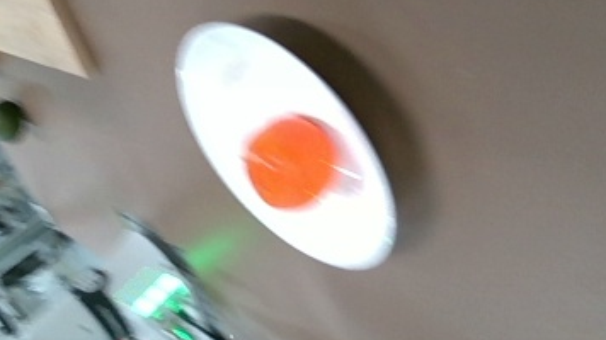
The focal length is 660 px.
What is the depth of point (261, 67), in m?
0.503
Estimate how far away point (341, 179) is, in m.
0.488
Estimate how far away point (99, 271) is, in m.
1.011
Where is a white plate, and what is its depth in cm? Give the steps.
Position in the image: (240, 80)
Opposite edges: (188, 35), (386, 257)
Size in pixels = sqrt((386 - 188)**2 + (257 - 35)**2) = 297 px
Real size ~ 22.6 cm
Depth = focal length * real size / size in pixels = 660 * 22.6 / 297 = 50.2 cm
